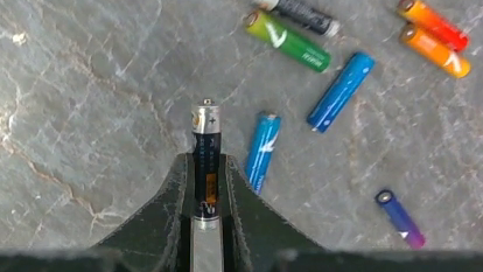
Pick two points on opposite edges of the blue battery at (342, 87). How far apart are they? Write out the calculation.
Physical span: about 4.3 cm
Edges: (313, 128), (367, 55)
Span in pixels = sqrt((367 - 313)^2 + (128 - 55)^2) = 91 px
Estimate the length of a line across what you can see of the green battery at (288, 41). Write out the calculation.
Physical span: about 4.3 cm
Edges: (248, 18), (328, 64)
Span in pixels = sqrt((328 - 248)^2 + (64 - 18)^2) = 92 px
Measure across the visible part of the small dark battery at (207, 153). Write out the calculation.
Physical span: about 4.2 cm
Edges: (207, 99), (207, 228)
Span in pixels = 228 - 99 = 129 px
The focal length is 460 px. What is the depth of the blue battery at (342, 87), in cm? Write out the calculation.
Distance = focal length * physical span / span in pixels = 460 * 4.3 / 91 = 21.7 cm
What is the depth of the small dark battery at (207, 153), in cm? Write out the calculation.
Distance = focal length * physical span / span in pixels = 460 * 4.2 / 129 = 15.0 cm
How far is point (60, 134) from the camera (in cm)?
18.9
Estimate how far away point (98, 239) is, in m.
0.207
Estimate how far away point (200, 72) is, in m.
0.201
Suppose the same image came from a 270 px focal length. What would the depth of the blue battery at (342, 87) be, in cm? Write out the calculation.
Distance = focal length * physical span / span in pixels = 270 * 4.3 / 91 = 12.8 cm
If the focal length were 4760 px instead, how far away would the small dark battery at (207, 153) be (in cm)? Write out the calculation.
Distance = focal length * physical span / span in pixels = 4760 * 4.2 / 129 = 155.0 cm
